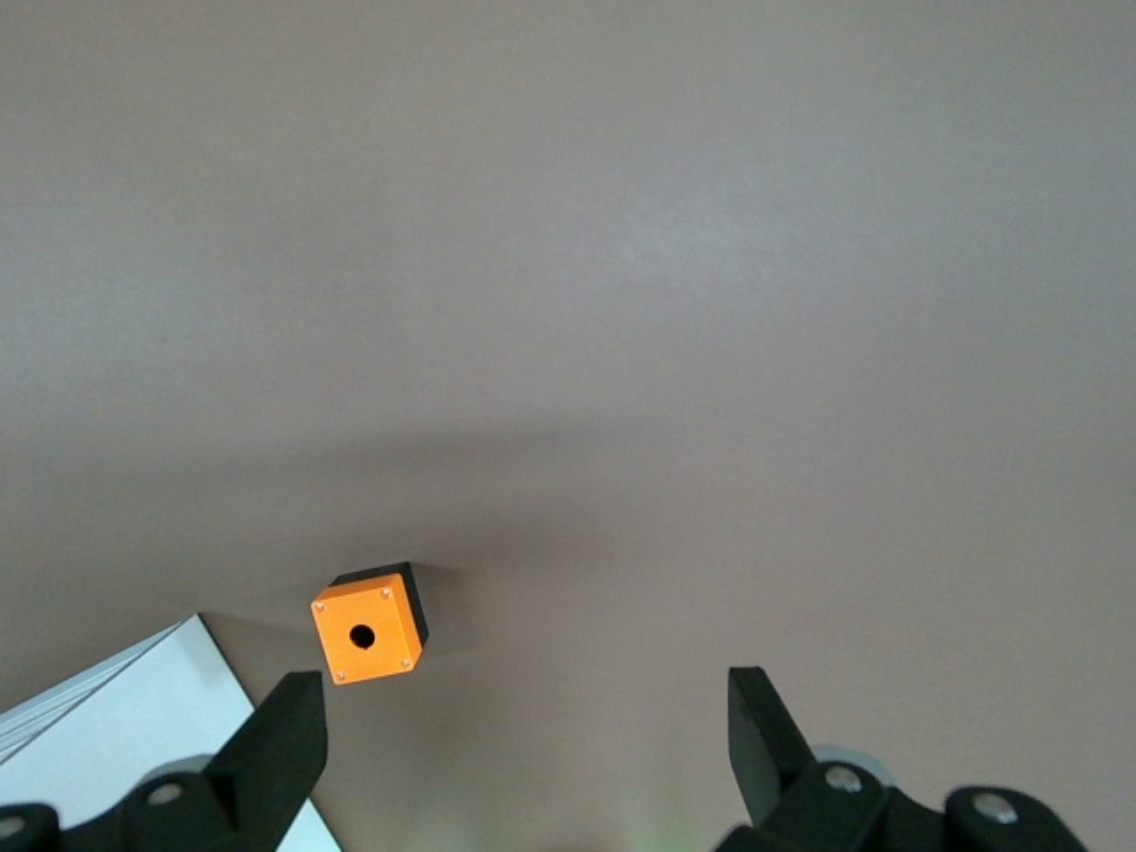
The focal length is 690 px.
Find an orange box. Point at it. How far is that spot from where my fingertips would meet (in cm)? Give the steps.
Where the fingertips would meet: at (526, 678), depth: about 16.4 cm
Orange box: at (368, 616), depth: about 58.6 cm
Forward = object depth - fingertip depth = 58.6 - 16.4 = 42.2 cm
Right of the fingertips: about -16.3 cm
Down from the fingertips: about 10.1 cm
Total distance = sqrt(forward^2 + right^2 + down^2) = sqrt(42.2^2 + (-16.3)^2 + 10.1^2) = 46.4 cm
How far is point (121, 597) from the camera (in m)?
0.65
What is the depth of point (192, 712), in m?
0.59
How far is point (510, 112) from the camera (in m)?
0.57
